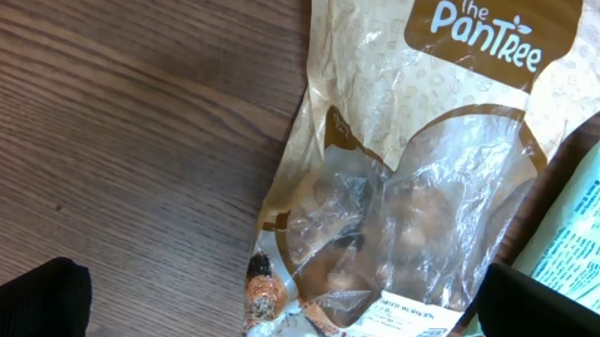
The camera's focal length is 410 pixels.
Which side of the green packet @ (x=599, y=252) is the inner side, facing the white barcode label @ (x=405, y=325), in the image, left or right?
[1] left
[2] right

[1]

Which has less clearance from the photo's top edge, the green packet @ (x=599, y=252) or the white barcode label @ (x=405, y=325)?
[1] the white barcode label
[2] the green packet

[2]

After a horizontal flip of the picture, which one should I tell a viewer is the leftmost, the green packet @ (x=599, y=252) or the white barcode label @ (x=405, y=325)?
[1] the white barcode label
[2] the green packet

[2]

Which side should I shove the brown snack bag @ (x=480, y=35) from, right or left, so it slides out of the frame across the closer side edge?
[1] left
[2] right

[1]

